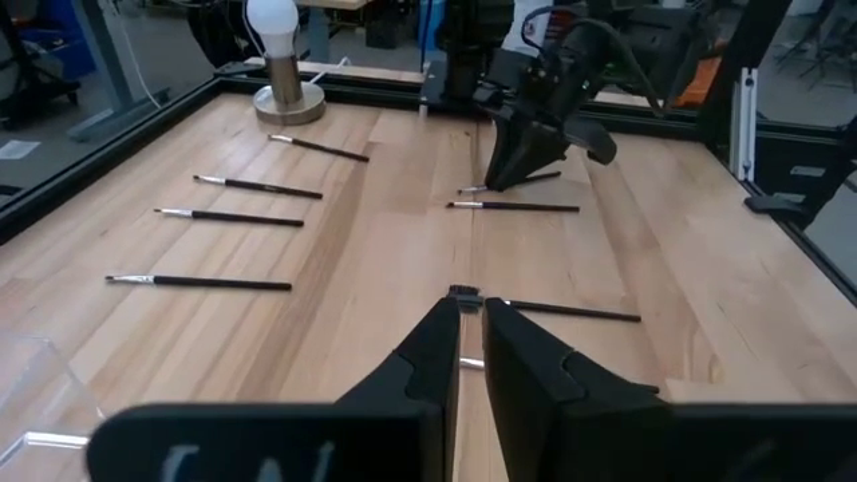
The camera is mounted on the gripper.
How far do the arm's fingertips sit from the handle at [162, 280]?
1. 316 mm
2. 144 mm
1
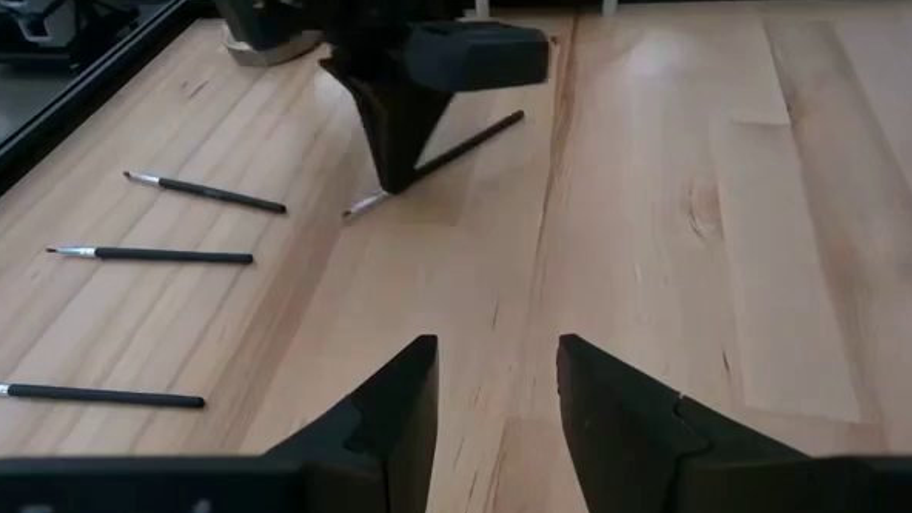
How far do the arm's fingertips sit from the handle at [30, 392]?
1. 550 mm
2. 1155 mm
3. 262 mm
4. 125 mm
3
